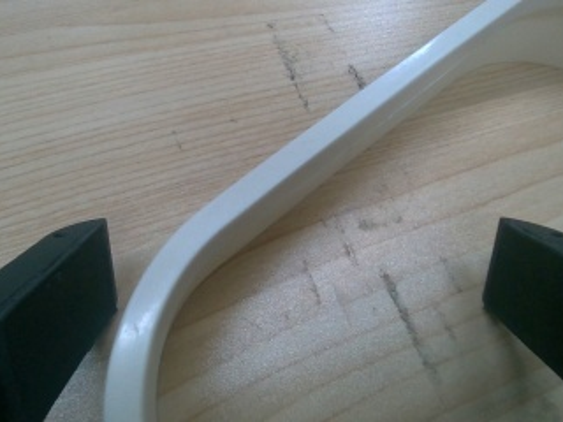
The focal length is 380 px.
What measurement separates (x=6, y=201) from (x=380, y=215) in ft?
0.35

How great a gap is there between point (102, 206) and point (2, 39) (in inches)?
3.32

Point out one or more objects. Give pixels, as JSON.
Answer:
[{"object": "smooth white plastic ring", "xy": [308, 159]}]

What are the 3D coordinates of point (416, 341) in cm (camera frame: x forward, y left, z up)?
(9.5, -3.3, -3.2)

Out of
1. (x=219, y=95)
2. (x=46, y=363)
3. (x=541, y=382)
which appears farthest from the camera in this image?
(x=219, y=95)

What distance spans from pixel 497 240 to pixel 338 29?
0.321ft

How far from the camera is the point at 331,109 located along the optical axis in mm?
126

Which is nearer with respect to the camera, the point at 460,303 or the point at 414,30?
the point at 460,303

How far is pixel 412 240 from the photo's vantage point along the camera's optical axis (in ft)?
0.35

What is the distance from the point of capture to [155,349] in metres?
0.07

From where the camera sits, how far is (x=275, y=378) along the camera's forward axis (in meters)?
0.09

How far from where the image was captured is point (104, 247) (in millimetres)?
80

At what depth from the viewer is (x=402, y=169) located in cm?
11.7

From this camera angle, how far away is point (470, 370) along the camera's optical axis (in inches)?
3.65

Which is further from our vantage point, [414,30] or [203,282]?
[414,30]

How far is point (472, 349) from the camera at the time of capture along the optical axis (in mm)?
95

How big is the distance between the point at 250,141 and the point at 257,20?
5.6cm

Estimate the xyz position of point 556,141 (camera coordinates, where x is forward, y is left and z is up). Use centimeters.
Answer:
(12.5, -8.7, 2.2)
